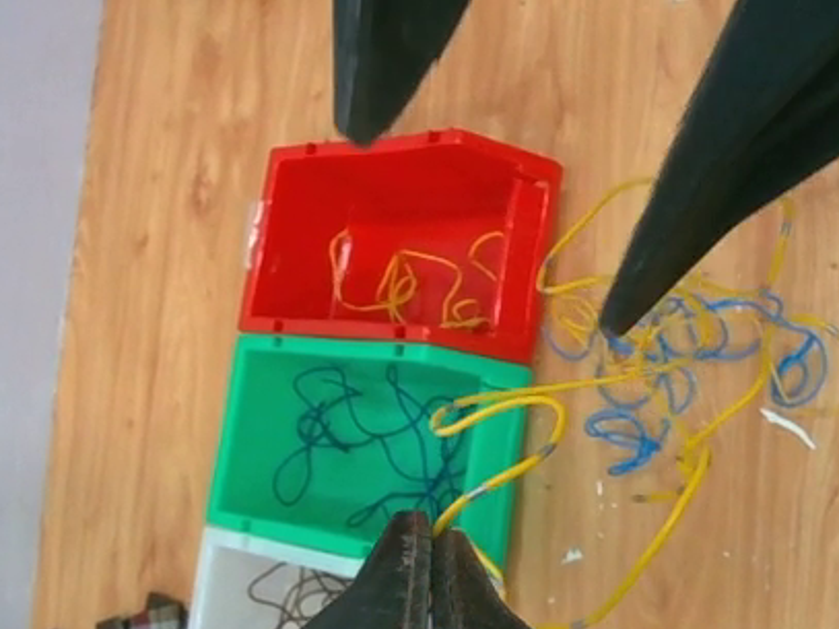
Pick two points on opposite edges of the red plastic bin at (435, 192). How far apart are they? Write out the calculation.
Real size ≈ 18.2 cm
Edges: (255, 219), (542, 253)
Size in the image = √((542 − 255)² + (253 − 219)²) = 289 px
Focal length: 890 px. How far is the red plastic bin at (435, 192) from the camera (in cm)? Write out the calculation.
Distance from the camera = focal length × real size / size in the image = 890 × 18.2 / 289 = 56.0 cm
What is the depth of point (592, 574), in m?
0.503
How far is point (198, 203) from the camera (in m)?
0.703
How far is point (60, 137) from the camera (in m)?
0.766
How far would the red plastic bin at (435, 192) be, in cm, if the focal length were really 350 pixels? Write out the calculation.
Distance from the camera = focal length × real size / size in the image = 350 × 18.2 / 289 = 22.0 cm
